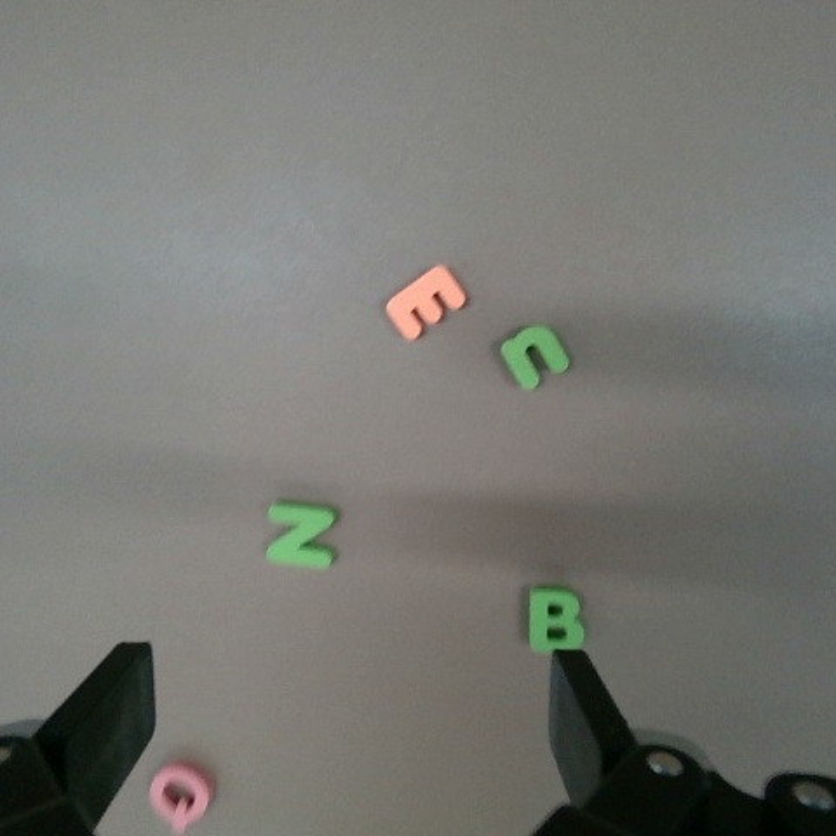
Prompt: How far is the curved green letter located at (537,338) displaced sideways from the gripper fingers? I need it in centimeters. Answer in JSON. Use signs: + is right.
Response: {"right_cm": 7.2}

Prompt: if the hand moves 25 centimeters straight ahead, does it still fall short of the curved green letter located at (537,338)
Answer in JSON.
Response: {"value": false}

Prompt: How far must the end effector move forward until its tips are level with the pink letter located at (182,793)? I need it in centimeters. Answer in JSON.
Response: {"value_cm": 18.7}

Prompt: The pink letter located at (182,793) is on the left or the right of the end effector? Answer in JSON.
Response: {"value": "left"}

